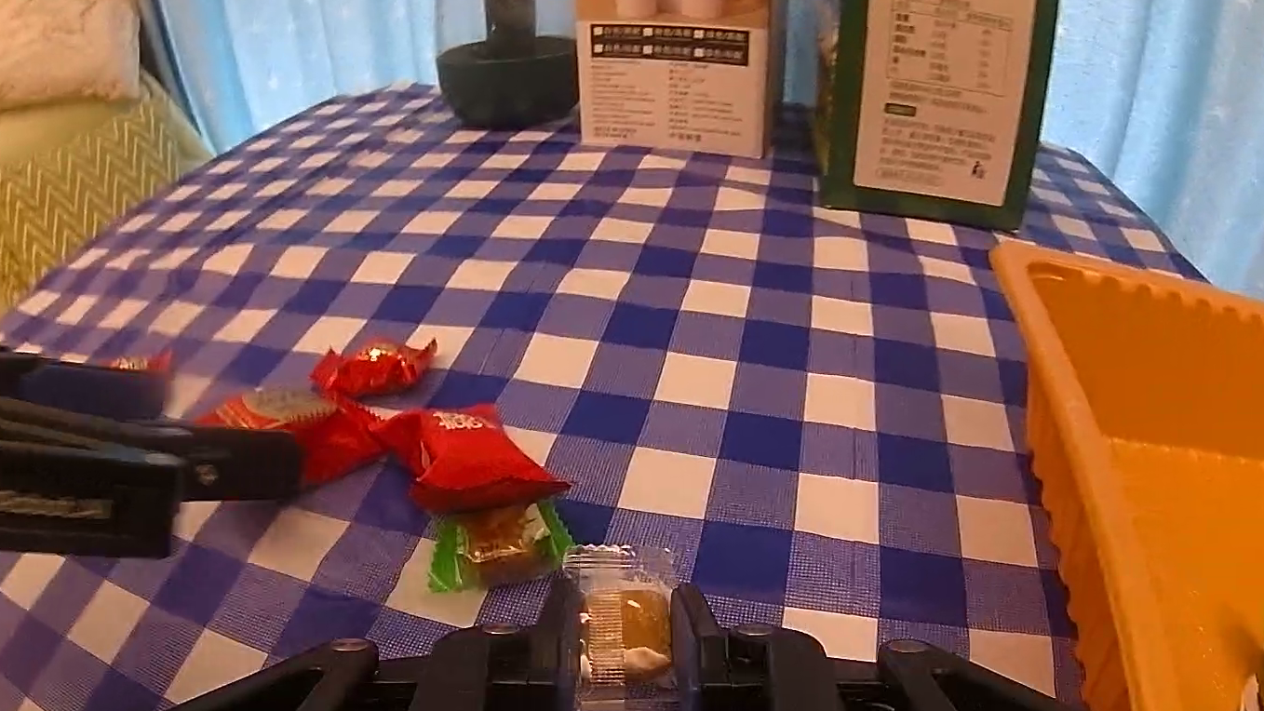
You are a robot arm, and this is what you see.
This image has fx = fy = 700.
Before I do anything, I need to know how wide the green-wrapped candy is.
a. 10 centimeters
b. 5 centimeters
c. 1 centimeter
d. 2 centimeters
d
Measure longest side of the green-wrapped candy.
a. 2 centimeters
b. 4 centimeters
b
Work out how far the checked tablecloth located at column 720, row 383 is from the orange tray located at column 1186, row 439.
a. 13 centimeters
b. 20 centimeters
b
